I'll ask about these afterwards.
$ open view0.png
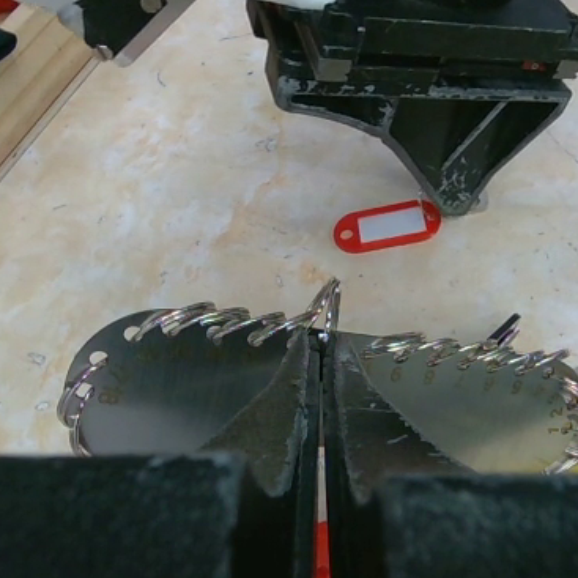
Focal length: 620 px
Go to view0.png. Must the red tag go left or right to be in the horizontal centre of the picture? Left
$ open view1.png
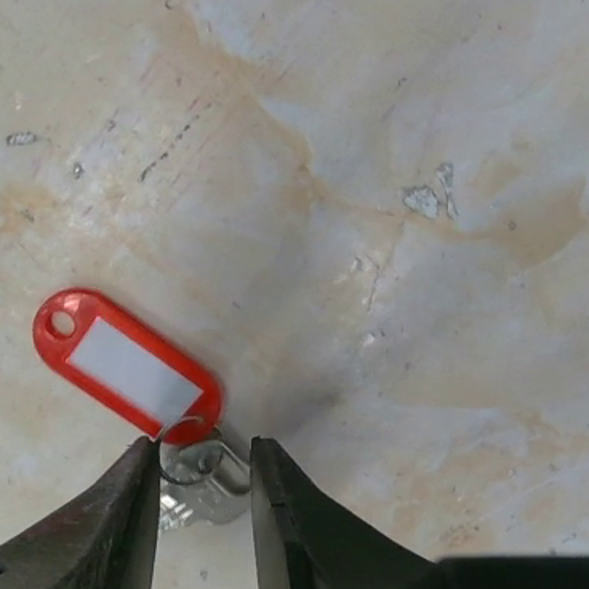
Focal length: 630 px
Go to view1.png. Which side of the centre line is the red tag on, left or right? Left
